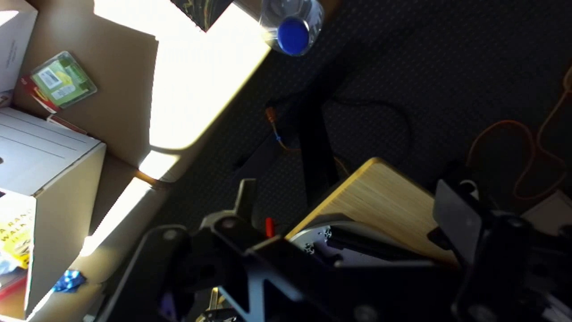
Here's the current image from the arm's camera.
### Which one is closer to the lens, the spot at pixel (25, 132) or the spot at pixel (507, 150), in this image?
The spot at pixel (25, 132)

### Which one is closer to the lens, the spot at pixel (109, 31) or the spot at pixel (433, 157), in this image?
The spot at pixel (109, 31)

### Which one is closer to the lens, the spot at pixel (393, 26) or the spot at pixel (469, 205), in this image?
The spot at pixel (469, 205)

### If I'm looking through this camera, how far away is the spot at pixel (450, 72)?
126.4 cm

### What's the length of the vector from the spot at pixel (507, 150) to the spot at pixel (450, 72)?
53.3 cm

